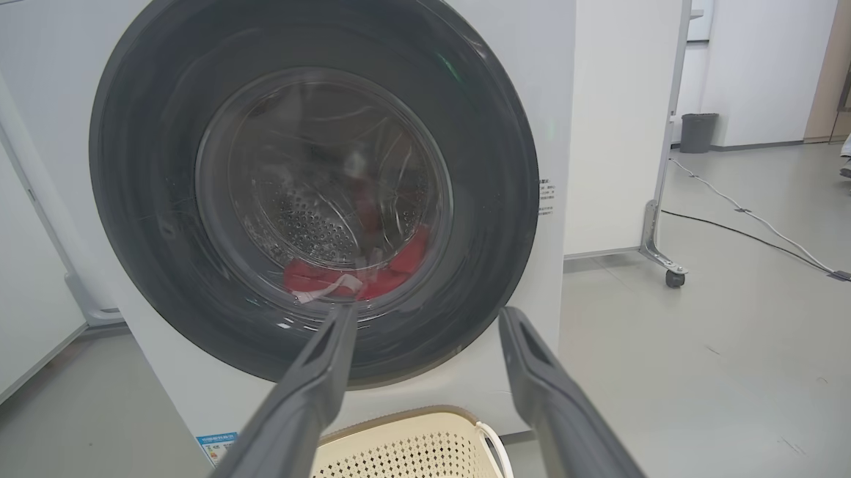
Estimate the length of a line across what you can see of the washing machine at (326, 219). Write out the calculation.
True size ≈ 56.1 cm
Endpoints: (70, 219), (563, 219)
Size in the image = 563 - 70 = 493 px
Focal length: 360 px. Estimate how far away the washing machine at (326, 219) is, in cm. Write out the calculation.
Depth = focal length · true size / size in the image = 360 · 56.1 / 493 = 41.0 cm
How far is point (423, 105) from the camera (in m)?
0.349
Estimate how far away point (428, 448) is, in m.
0.531
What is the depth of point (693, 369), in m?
0.729
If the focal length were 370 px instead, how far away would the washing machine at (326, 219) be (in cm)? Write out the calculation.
Depth = focal length · true size / size in the image = 370 · 56.1 / 493 = 42.1 cm
